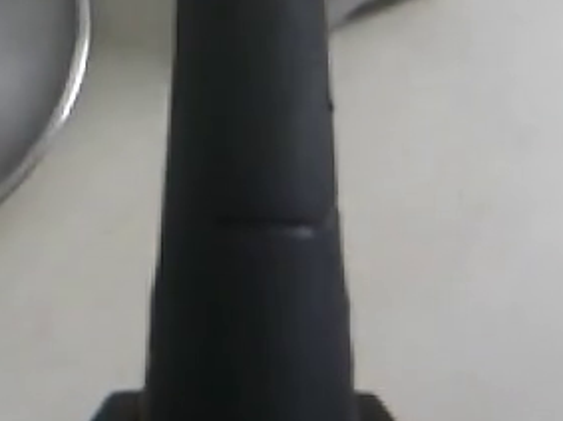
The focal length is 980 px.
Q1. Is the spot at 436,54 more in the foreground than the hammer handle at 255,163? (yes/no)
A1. No

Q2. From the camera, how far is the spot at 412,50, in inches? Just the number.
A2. 14.6

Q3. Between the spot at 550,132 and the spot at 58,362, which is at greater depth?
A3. spot at 550,132

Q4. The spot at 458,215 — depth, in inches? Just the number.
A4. 13.6

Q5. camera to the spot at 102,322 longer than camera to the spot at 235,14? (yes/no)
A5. Yes

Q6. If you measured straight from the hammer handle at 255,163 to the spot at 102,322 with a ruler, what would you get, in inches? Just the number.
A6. 8.7

